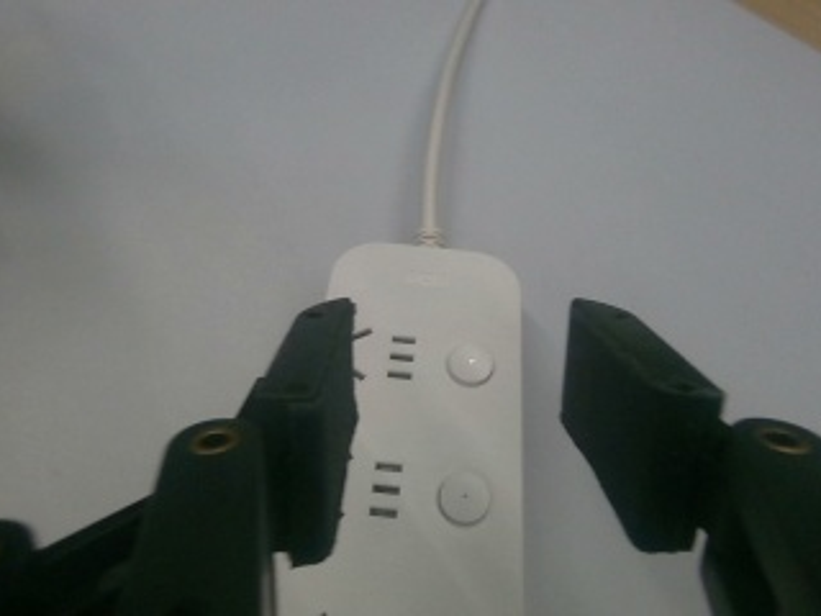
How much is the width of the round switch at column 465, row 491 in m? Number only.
0.014
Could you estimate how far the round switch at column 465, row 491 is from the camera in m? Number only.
0.157
